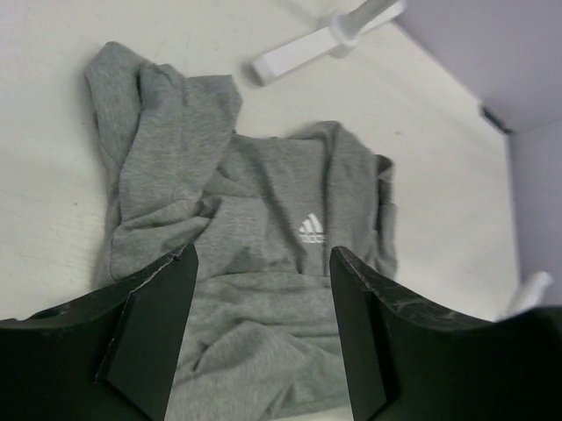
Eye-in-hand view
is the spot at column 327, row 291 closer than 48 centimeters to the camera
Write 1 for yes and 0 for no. 1
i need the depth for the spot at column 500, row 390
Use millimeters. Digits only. 41
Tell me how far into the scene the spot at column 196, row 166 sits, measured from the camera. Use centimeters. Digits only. 30.2
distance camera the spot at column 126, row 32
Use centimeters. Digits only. 32.3
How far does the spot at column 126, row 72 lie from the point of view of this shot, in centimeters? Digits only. 29.4
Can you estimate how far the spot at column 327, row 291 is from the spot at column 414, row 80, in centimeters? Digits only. 43.8
